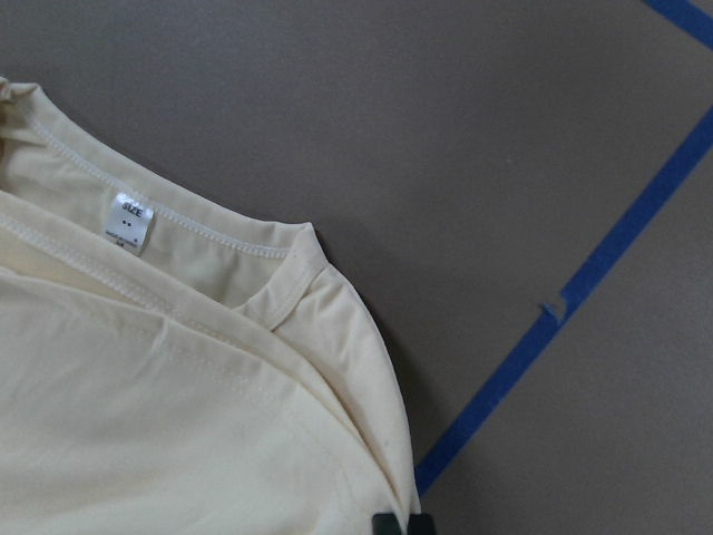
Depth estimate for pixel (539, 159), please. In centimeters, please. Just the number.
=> 21.7
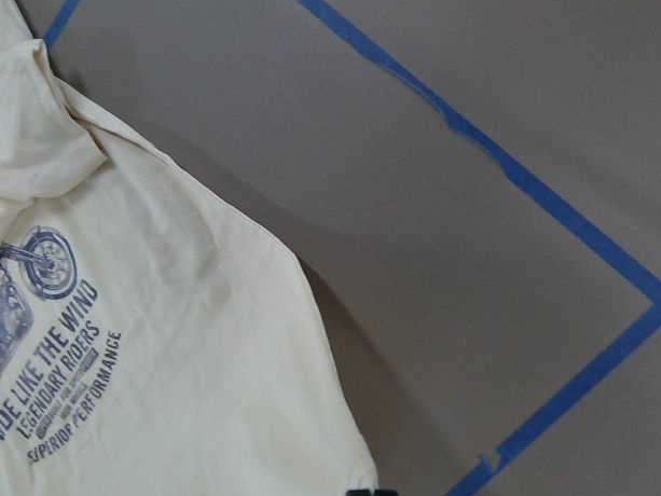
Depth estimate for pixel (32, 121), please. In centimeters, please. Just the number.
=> 33.5
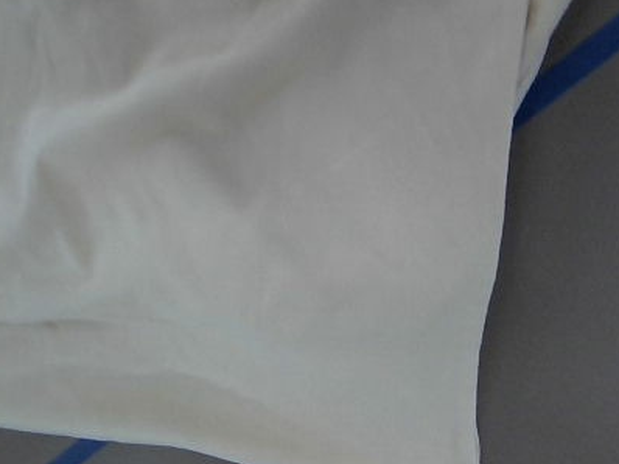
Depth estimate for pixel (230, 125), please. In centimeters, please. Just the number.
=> 27.5
